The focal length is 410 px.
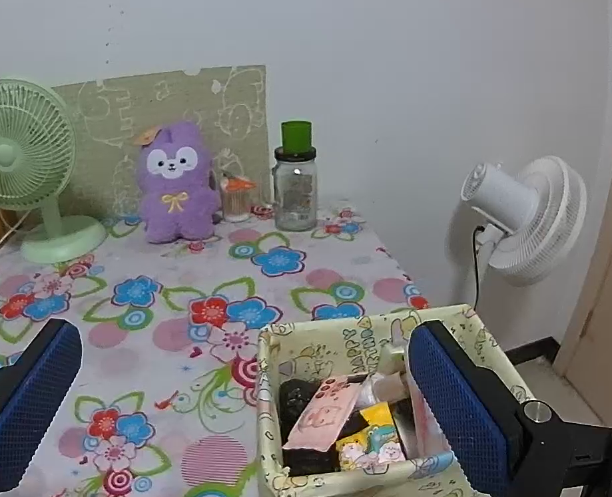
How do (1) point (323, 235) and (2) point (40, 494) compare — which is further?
(1) point (323, 235)

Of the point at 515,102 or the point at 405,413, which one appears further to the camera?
the point at 515,102

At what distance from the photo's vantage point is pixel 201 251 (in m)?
0.66

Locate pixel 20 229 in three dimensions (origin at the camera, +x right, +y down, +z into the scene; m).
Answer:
(-0.599, -0.028, 0.718)

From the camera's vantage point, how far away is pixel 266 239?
702 millimetres

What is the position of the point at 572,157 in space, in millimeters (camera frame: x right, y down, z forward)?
(776, -233, 977)

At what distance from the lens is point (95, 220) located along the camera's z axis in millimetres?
709

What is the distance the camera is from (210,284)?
1.891 feet

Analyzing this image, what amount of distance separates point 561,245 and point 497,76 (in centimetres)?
41.6

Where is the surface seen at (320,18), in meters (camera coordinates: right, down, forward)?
(0.040, -0.435, 0.699)

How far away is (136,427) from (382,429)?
226 millimetres

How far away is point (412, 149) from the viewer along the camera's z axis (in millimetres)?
864

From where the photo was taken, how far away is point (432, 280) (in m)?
1.04

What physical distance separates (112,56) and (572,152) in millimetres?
1179

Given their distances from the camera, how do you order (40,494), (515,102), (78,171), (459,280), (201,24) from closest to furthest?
(40,494)
(201,24)
(78,171)
(515,102)
(459,280)

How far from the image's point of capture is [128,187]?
0.77 m

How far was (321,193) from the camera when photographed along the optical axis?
0.86m

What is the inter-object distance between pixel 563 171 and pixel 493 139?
22.7cm

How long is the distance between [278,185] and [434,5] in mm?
514

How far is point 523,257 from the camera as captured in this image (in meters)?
0.75

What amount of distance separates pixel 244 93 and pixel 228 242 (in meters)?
0.29

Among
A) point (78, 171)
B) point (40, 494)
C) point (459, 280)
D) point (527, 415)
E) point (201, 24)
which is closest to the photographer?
point (527, 415)

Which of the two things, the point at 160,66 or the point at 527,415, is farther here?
the point at 160,66
